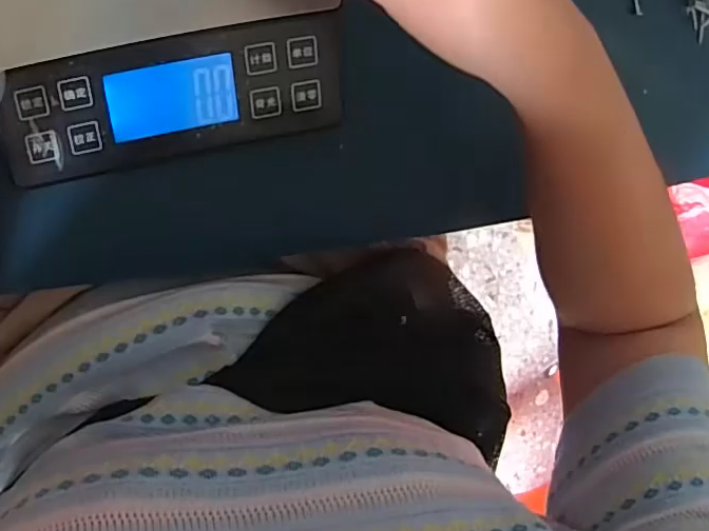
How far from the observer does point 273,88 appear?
0.963ft

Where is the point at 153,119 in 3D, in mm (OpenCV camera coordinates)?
(-90, -66, 279)

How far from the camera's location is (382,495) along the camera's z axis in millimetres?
246

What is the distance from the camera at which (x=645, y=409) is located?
10.89 inches

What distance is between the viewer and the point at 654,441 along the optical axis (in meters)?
0.263

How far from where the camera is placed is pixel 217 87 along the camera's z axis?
0.284 metres

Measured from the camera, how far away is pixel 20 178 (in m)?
0.270

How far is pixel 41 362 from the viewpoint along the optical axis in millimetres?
309

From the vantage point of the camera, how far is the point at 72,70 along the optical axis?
0.252m

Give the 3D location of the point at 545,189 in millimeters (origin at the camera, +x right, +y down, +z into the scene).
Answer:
(86, -32, 281)

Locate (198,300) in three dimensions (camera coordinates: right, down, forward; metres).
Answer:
(-0.081, 0.019, 0.333)

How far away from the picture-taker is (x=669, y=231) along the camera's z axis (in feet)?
0.932
